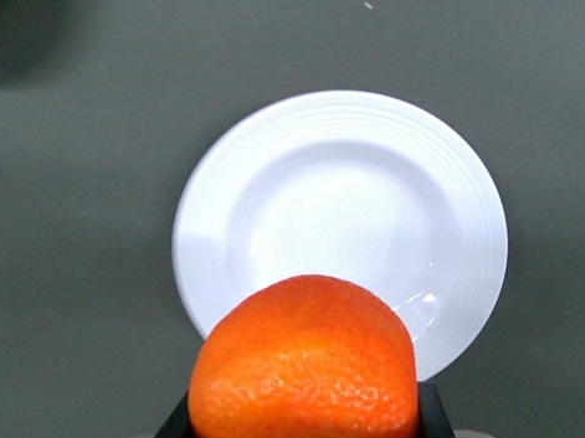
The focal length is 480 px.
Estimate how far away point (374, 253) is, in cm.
34.8
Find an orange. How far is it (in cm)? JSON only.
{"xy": [303, 390], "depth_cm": 11.7}
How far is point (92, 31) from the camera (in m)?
0.301
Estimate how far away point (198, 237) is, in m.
0.319
